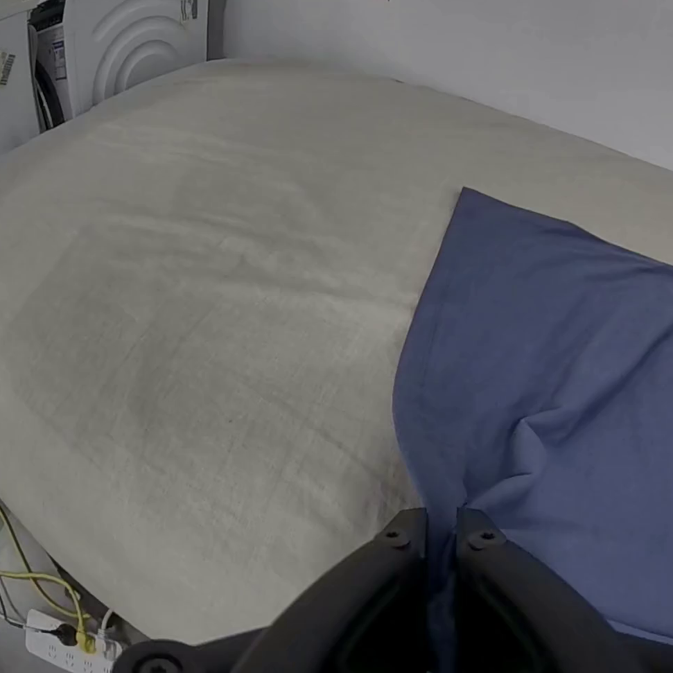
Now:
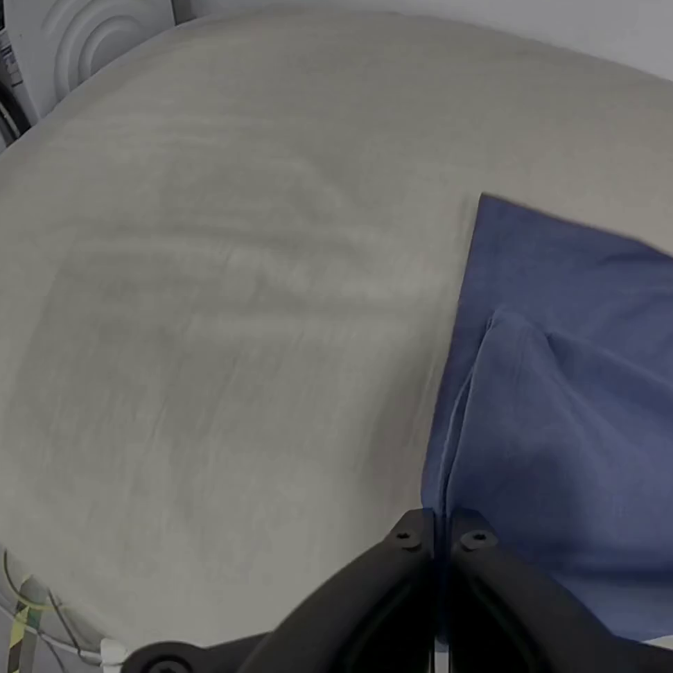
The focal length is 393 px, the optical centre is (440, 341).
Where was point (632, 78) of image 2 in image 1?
[600, 154]
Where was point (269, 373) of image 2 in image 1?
[234, 320]
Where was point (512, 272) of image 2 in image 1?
[441, 277]
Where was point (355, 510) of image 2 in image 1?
[276, 421]
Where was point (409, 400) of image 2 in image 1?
[338, 352]
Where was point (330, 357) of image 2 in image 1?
[283, 316]
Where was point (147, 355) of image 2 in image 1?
[142, 297]
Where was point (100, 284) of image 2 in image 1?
[114, 245]
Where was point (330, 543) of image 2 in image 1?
[250, 442]
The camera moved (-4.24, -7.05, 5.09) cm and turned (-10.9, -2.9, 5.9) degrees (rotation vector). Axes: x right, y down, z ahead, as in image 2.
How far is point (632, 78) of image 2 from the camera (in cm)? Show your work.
Same point in image 1: (600, 154)
Lens distortion: too large to triangulate
Depth ≈ 65.5 cm
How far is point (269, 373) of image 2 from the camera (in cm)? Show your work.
Same point in image 1: (234, 320)
Lens distortion: too large to triangulate
Depth ≈ 21.8 cm
